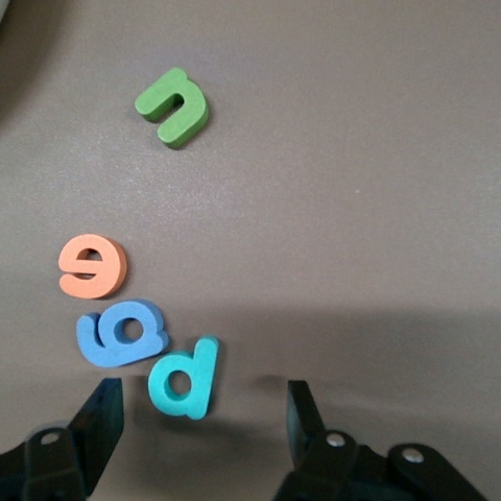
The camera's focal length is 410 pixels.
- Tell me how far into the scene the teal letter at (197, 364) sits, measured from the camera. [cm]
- Roughly 15.5 cm from the viewpoint.
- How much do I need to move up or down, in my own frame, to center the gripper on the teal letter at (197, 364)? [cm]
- I'd say 1.8 cm up.
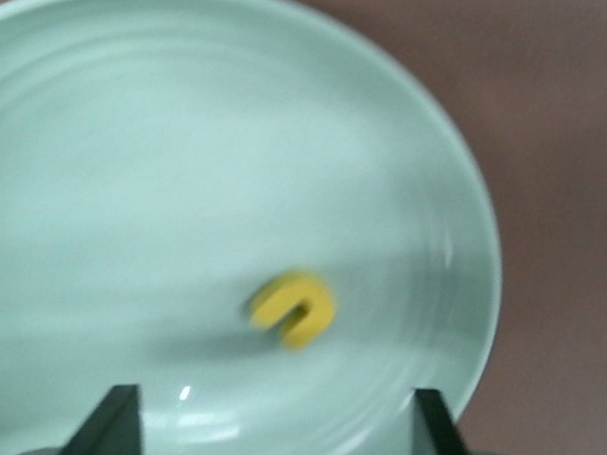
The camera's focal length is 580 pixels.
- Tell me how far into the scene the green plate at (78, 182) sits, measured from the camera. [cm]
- Roughly 17.6 cm from the viewpoint.
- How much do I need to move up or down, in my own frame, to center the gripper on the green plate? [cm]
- I'd say 6.3 cm up.
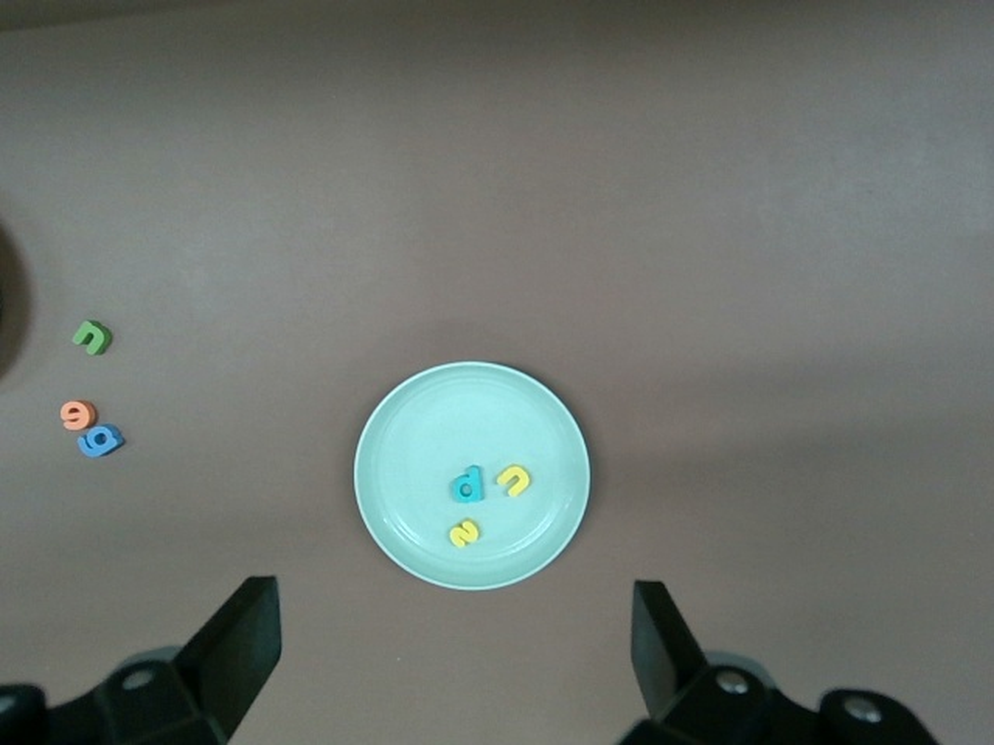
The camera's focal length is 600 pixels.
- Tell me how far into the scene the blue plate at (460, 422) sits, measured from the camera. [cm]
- Roughly 52.0 cm from the viewpoint.
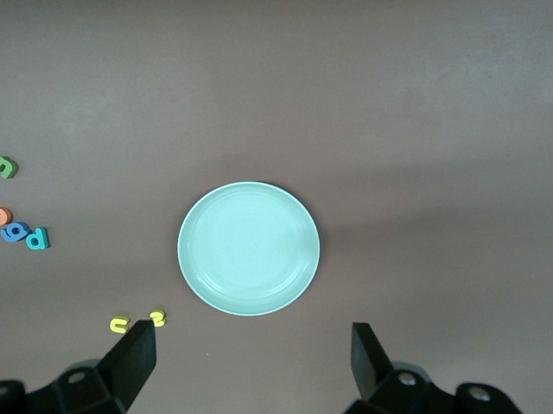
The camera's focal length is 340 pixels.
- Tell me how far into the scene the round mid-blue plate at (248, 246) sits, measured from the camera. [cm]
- Roughly 48.7 cm from the viewpoint.
